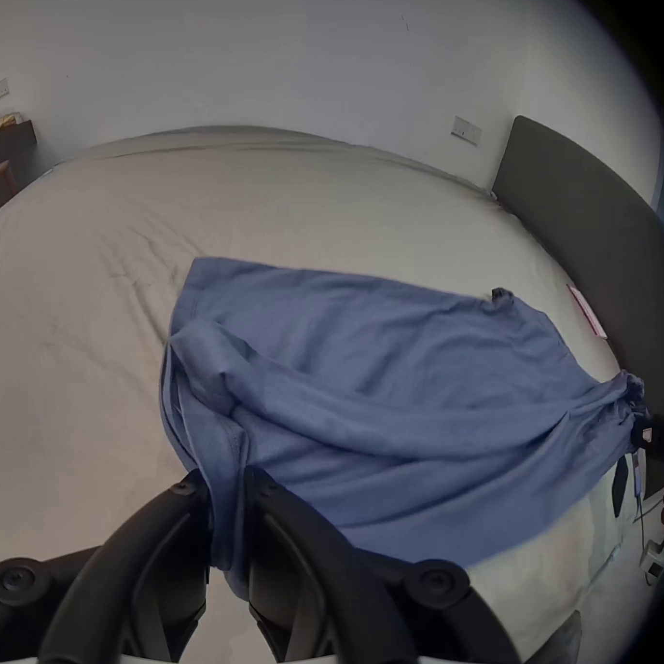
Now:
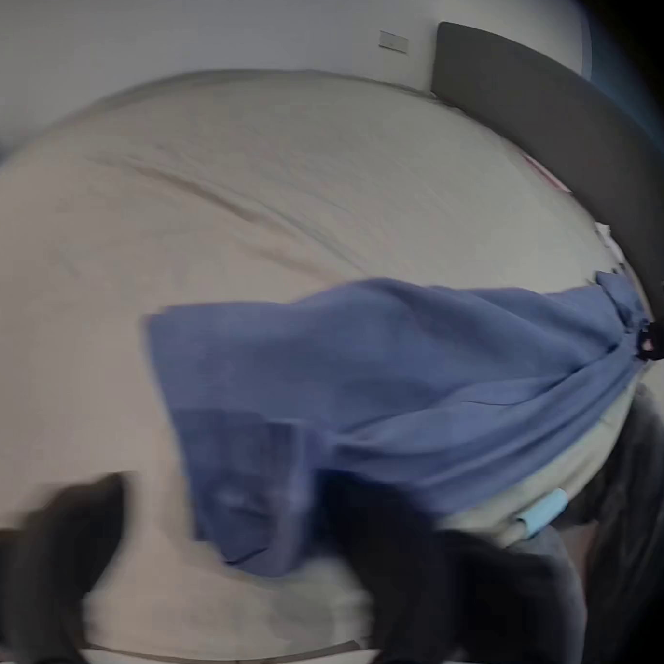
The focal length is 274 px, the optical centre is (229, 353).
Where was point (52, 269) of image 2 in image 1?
[23, 438]
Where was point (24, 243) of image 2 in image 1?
[5, 367]
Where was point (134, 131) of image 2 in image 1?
[155, 214]
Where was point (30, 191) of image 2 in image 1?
[32, 264]
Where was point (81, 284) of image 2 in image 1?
[46, 484]
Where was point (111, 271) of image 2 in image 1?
[73, 487]
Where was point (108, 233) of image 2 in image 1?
[77, 424]
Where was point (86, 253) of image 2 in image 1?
[54, 441]
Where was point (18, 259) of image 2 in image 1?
out of view
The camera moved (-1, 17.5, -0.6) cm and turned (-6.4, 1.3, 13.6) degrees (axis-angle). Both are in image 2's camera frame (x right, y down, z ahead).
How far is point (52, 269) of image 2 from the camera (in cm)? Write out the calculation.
In image 1: (23, 438)
Lens distortion: too large to triangulate
Depth ≈ 20.9 cm
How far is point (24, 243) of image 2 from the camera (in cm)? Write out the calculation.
In image 1: (5, 367)
Lens distortion: too large to triangulate
Depth ≈ 24.4 cm
